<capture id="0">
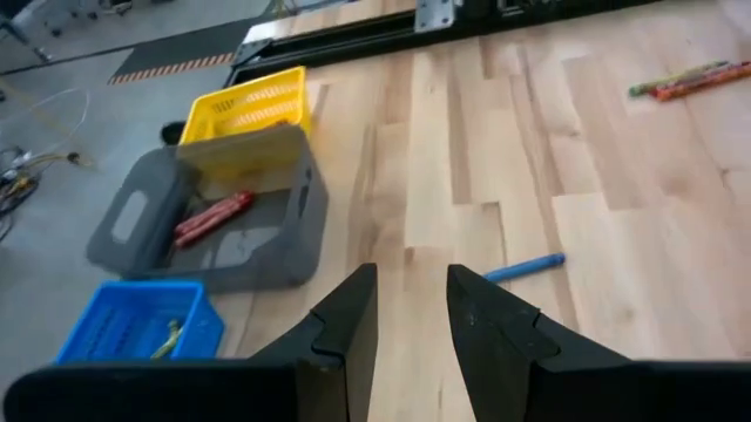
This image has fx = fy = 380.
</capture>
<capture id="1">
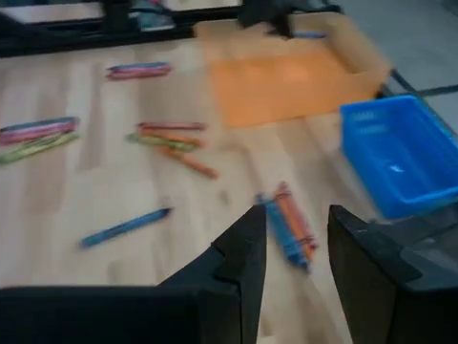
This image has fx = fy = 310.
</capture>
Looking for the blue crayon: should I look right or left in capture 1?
left

